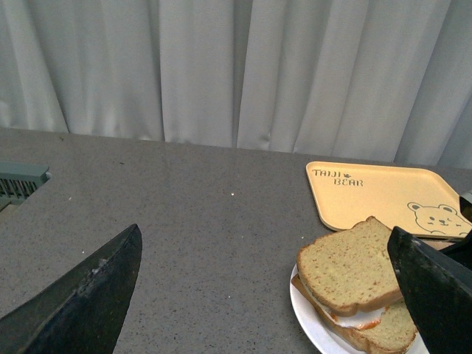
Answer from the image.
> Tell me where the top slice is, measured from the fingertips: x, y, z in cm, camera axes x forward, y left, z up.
(24.0, -11.7, -8.4)
